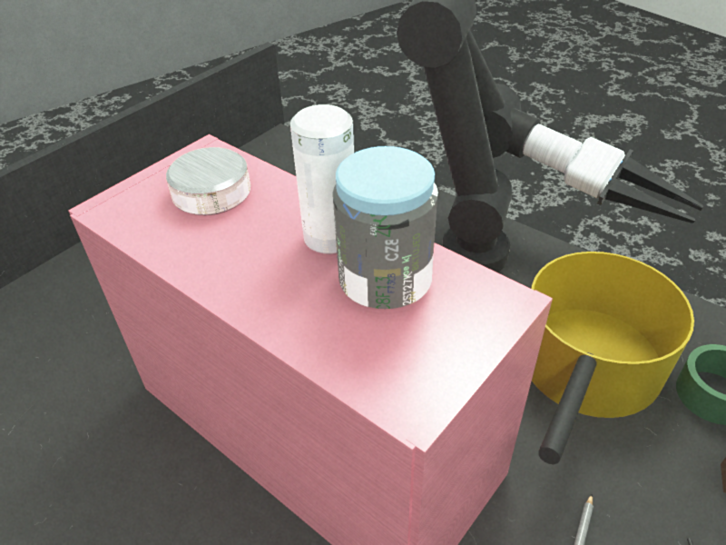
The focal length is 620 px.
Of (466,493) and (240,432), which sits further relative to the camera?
(240,432)

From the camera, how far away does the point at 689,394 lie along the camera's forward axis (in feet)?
2.659

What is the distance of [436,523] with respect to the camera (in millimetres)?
571

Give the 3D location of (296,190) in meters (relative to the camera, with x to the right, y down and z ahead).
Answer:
(-0.073, -0.090, 0.683)

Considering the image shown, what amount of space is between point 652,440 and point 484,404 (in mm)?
388

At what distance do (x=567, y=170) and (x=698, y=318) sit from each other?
0.298 m

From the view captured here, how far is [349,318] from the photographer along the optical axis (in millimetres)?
541

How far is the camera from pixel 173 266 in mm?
597

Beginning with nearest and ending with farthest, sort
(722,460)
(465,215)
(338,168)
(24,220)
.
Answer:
(338,168) < (722,460) < (465,215) < (24,220)

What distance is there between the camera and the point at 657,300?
86.1 cm

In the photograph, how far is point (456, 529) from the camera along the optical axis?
656mm

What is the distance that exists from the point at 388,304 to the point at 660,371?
41.6cm

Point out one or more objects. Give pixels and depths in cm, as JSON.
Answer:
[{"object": "jar", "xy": [385, 226], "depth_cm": 47.8}, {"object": "can", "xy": [209, 181], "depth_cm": 63.8}, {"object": "pot", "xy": [605, 326], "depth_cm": 92.2}]

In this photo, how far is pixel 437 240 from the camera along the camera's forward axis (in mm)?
1083

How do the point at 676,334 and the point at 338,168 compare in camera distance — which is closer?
the point at 338,168

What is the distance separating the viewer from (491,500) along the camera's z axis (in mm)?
735

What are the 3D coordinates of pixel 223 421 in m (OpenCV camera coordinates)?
(-0.159, 0.170, 0.712)

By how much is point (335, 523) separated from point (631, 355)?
0.489m
